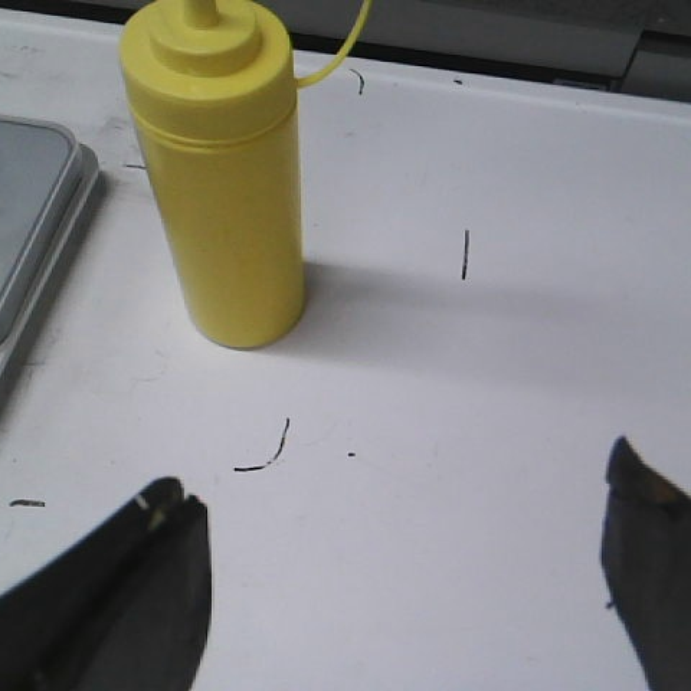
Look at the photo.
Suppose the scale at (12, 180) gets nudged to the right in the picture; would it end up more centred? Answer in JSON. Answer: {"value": "yes"}
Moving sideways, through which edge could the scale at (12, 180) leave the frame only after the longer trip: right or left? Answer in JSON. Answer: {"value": "right"}
